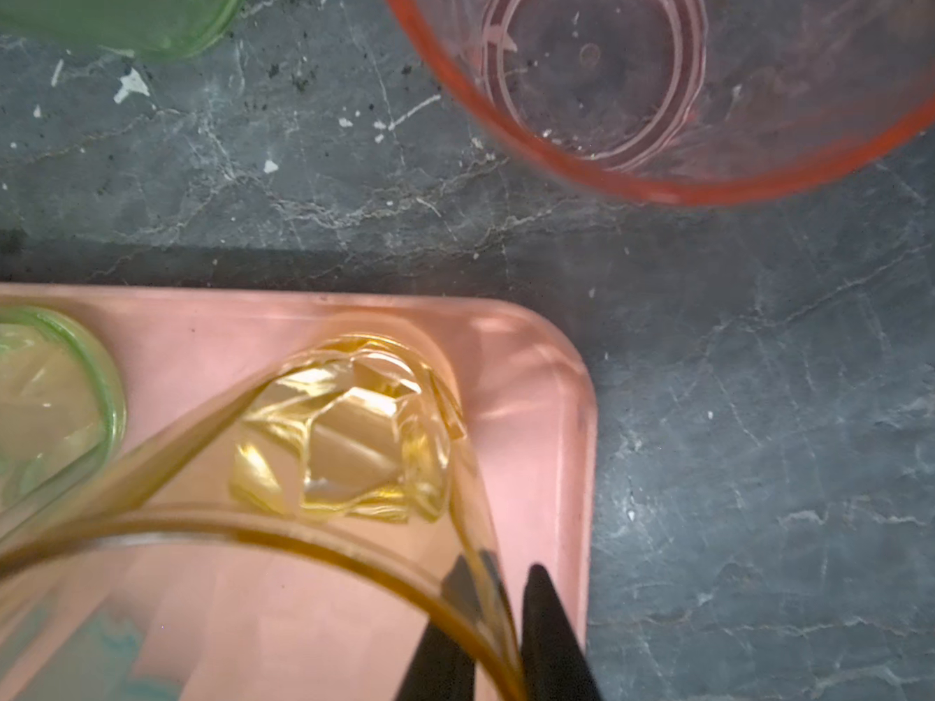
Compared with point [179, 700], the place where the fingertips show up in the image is higher.
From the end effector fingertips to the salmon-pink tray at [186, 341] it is 12cm.
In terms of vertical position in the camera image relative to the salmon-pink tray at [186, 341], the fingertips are further down.
